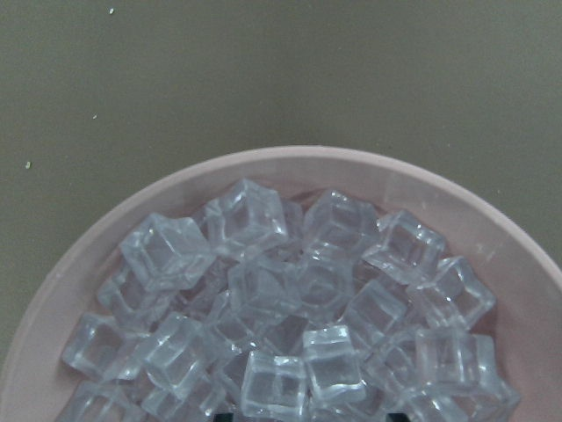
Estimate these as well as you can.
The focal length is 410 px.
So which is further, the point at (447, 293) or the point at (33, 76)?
The point at (33, 76).

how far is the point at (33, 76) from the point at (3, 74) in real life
0.018 m.

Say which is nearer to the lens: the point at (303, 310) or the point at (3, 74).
The point at (303, 310).

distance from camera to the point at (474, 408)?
0.166 m.

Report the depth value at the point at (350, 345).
0.174 m.

